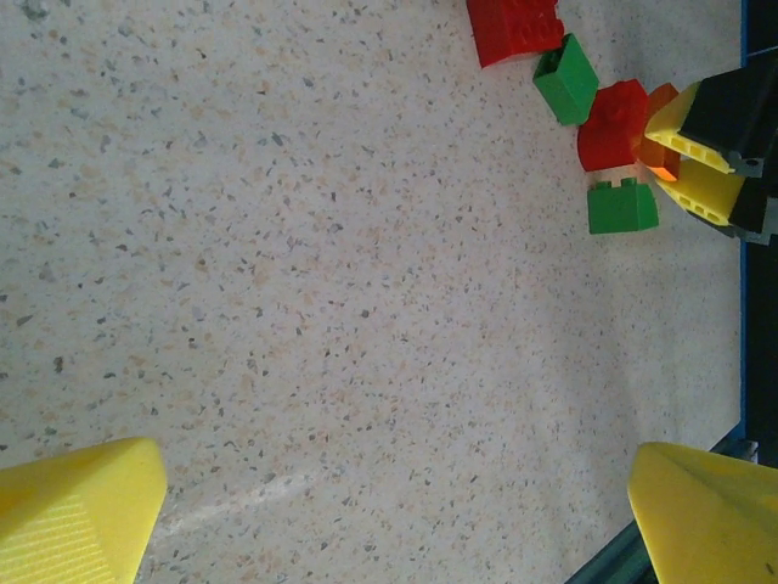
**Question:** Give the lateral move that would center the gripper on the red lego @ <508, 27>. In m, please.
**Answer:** Right 0.052 m.

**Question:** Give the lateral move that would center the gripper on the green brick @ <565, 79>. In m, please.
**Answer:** Right 0.093 m.

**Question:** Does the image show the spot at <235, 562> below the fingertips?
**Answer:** Yes.

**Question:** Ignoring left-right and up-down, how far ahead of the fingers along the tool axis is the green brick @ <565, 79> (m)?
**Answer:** 0.220 m.

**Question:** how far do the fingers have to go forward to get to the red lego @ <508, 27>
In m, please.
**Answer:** 0.187 m.

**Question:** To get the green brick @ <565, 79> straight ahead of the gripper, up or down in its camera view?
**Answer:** Up.

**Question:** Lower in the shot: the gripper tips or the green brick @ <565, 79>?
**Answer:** The gripper tips.

